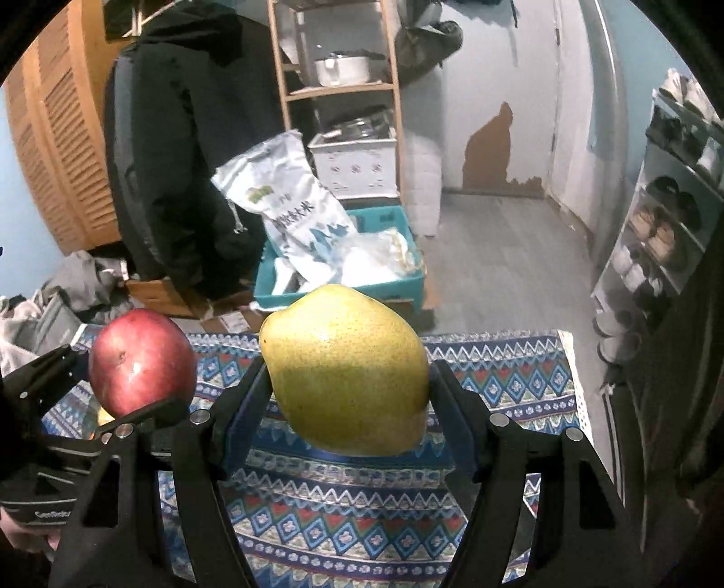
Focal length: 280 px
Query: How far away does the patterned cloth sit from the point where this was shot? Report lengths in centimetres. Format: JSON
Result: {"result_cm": 25.9}
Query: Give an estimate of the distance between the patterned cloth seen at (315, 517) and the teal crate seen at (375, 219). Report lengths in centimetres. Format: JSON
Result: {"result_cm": 66.7}
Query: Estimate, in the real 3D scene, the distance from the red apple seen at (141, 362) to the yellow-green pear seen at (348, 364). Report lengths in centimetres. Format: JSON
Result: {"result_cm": 10.1}
